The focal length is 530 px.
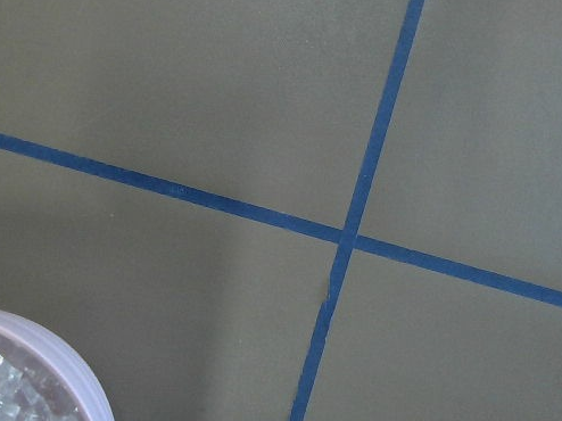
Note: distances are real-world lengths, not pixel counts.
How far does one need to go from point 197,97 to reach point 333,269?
15.0 cm

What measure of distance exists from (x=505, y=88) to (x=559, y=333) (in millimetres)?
172

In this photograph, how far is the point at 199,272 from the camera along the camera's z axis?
36.1cm

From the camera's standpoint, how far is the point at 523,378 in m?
0.364

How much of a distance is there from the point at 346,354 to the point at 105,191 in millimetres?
199

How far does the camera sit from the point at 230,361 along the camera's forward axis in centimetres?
36.4

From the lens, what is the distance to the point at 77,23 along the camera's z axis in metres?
0.355

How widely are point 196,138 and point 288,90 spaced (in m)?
0.071

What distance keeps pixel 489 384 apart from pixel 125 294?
256mm

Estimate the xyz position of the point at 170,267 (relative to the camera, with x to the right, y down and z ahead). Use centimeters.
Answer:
(-7.6, 3.9, 36.1)

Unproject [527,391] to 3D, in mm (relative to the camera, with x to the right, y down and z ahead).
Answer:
(168, 124, 364)

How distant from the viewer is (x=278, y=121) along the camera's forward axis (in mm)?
357

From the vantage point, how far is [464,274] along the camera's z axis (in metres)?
0.361

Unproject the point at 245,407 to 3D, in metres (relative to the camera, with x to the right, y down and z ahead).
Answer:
(-0.025, 0.135, 0.365)

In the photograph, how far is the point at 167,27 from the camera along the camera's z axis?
1.164 ft

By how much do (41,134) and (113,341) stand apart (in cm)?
15.0

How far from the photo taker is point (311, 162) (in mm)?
358

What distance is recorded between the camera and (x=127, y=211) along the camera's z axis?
360mm
